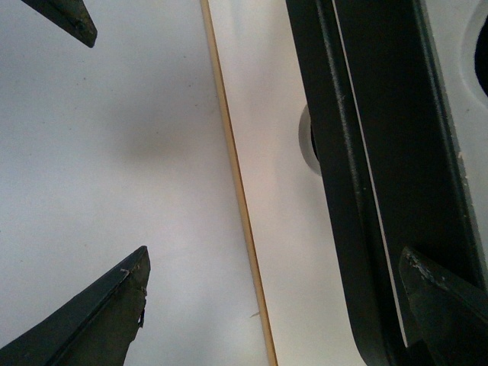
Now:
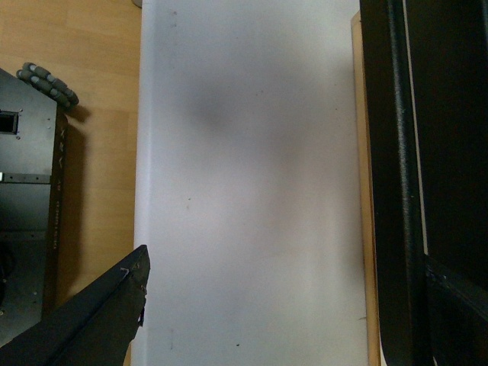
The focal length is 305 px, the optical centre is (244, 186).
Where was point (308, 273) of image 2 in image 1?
[182, 281]
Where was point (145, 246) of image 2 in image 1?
on the gripper
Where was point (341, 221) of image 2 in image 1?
[216, 214]
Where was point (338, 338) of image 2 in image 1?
[229, 342]
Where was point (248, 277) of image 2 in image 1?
hidden
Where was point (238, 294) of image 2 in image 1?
hidden
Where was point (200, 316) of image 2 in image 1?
out of view
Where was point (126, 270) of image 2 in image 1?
on the gripper
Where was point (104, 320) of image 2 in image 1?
on the gripper
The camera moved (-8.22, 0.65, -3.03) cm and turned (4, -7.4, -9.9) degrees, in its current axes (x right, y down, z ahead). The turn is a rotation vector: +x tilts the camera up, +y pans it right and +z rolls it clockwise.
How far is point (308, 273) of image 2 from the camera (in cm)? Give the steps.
In image 1: (182, 281)
Lens distortion: small
Without the rotation = (182, 281) rotated by (-4, 7.4, 9.9) degrees = (204, 294)
Shift in x = 204 - 308 = -104 px
Pixels from centre = 204 - 244 = -40 px
Depth = (focal length * move right - pixels from centre * move ahead) / shift = (305 * (-8.22) - (-40) * (-3.03)) / (-104) = (-2507.1 - 121.2) / (-104) = -2628.3 / (-104) = 25.3 cm
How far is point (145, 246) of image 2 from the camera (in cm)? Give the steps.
In image 1: it moves with the camera, so can't triangulate
Depth ≈ 10.1 cm
